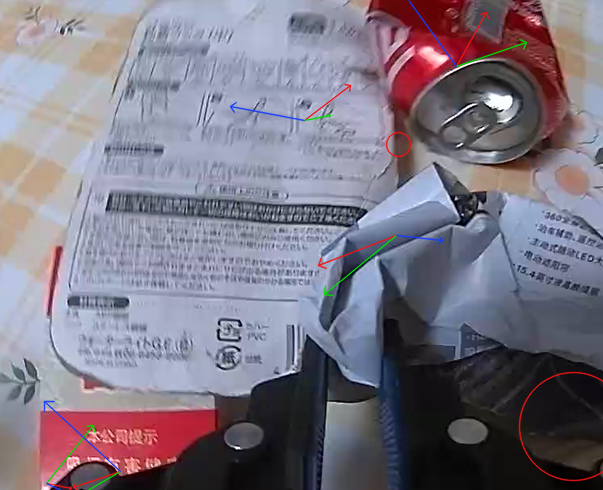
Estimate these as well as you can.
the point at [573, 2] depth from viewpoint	26 centimeters
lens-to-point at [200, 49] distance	24 centimeters
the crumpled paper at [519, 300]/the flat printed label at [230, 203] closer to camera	the crumpled paper
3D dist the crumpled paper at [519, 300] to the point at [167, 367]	11 centimeters
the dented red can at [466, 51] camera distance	16 centimeters
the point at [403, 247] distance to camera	12 centimeters
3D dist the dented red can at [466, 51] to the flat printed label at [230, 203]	10 centimeters
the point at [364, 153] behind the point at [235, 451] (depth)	12 centimeters
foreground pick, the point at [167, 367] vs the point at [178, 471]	the point at [178, 471]
